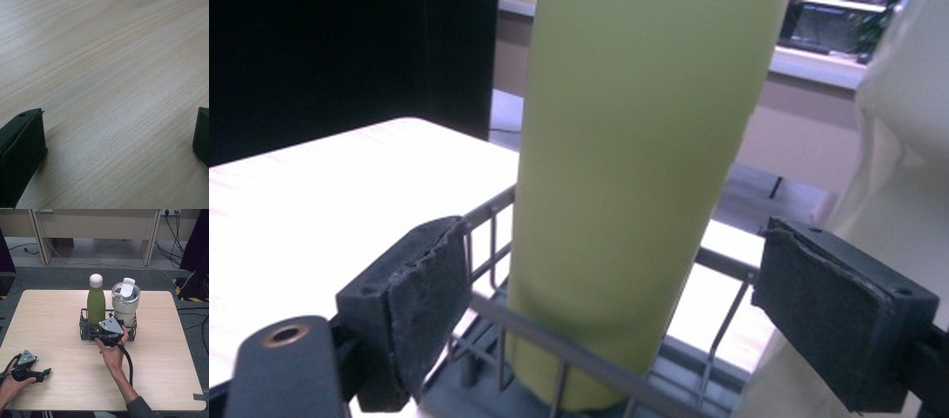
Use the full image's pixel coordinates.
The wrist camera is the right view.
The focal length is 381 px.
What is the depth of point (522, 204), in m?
0.127
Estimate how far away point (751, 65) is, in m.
0.092
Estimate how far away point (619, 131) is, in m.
0.095
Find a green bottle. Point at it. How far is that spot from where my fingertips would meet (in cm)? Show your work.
Where the fingertips would meet: pixel (608, 231), depth ≈ 11.2 cm
Green bottle: pixel (637, 174), depth ≈ 10.0 cm
Forward = object depth - fingertip depth = 10.0 - 11.2 = -1.2 cm
Right of the fingertips ≈ 0.7 cm
Down from the fingertips ≈ -1.5 cm
Total distance = sqrt(forward^2 + right^2 + down^2) = sqrt((-1.2)^2 + 0.7^2 + (-1.5)^2) = 2.0 cm
